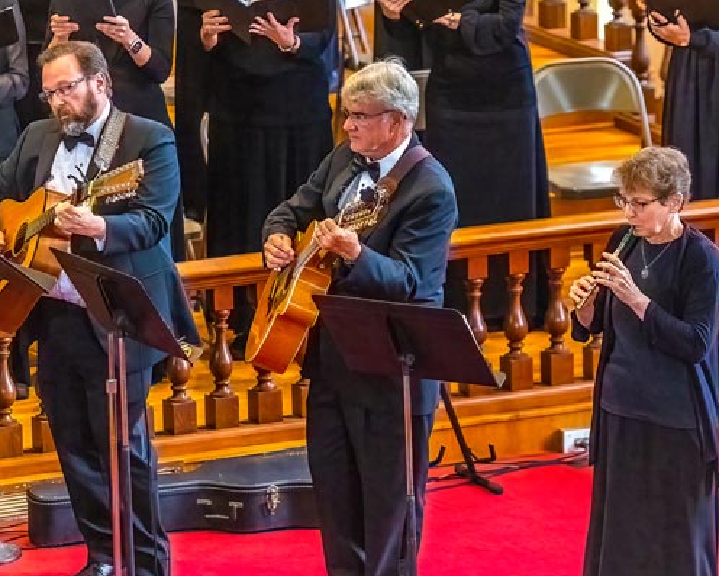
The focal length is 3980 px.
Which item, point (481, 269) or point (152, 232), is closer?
point (152, 232)

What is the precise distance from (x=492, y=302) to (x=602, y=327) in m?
5.59

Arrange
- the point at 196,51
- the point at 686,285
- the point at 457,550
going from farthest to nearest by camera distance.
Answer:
the point at 196,51
the point at 457,550
the point at 686,285

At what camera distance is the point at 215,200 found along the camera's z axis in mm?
15814

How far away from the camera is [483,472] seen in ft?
47.5

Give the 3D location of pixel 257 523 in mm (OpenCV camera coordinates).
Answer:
(-346, 796, 13480)

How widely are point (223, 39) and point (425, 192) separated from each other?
4.45 metres

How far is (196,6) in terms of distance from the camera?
14.9 metres

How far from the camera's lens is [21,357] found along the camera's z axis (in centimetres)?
1489

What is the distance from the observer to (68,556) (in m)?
13.2

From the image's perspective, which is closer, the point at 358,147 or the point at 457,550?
the point at 358,147

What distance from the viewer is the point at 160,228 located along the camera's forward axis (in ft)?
38.3

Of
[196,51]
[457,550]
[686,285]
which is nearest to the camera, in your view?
[686,285]

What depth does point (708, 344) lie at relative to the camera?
10.2 m

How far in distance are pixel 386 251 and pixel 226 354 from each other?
3287mm

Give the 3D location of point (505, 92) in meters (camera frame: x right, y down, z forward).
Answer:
(0.58, -0.78, 15.77)

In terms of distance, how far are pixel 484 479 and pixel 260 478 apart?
39.5 inches

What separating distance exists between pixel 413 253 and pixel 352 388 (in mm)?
545

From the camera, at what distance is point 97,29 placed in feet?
47.6

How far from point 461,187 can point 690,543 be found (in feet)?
19.0

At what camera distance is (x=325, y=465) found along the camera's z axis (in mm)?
11505

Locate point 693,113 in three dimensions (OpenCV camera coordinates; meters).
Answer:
(1.34, -0.70, 15.95)
